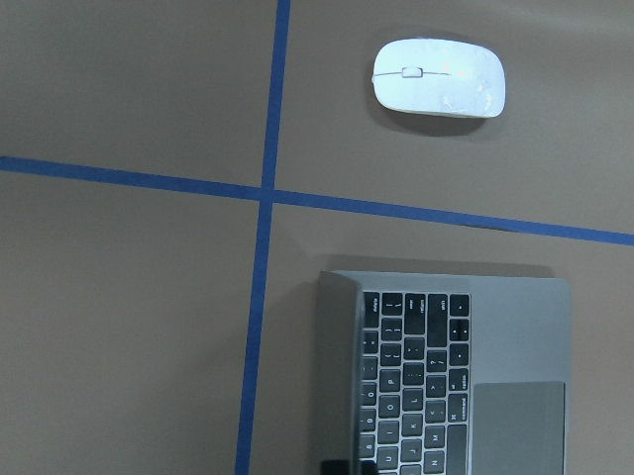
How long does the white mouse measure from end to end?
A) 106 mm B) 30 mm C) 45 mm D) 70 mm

A)

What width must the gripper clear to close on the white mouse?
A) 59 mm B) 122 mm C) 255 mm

A)

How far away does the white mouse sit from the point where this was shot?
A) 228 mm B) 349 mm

B)

